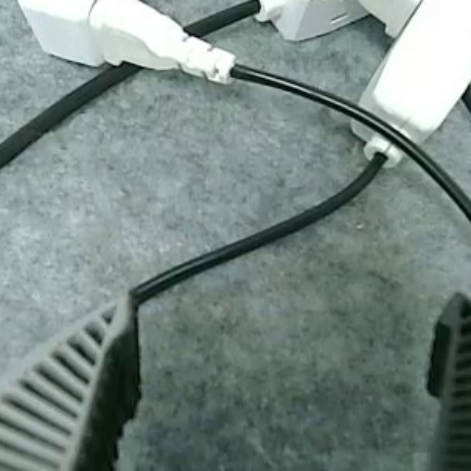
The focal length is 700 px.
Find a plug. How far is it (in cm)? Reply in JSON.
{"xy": [159, 41], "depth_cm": 18.4}
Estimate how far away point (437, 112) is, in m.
0.175
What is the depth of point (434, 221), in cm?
20.1
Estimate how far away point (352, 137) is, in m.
0.211
